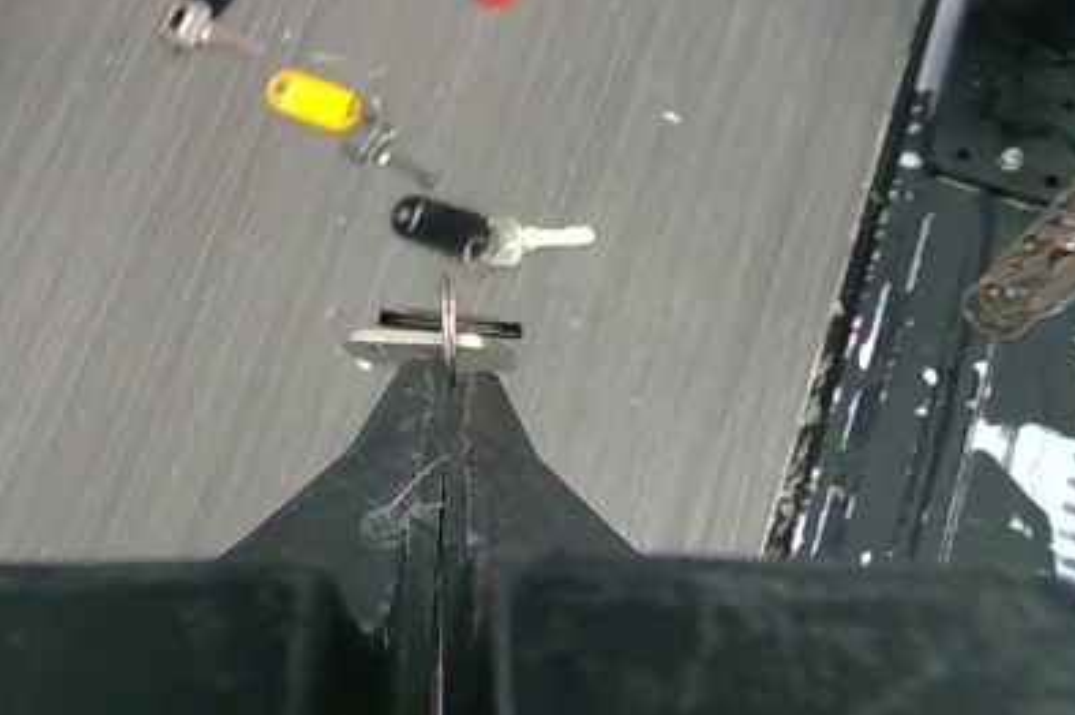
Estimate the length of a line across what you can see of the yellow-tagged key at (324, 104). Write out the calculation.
Actual size ≈ 5.1 cm
Edges: (268, 83), (363, 119)
Size in pixels = √((363 - 268)² + (119 - 83)²) = 102 px
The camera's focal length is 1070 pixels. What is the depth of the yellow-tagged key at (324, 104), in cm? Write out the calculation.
Depth = focal length × actual size / size in pixels = 1070 × 5.1 / 102 = 53.5 cm
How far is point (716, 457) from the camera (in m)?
0.462
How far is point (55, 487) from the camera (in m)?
0.476
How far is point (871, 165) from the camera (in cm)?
49.7
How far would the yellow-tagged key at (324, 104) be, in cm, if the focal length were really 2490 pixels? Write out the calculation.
Depth = focal length × actual size / size in pixels = 2490 × 5.1 / 102 = 124.5 cm
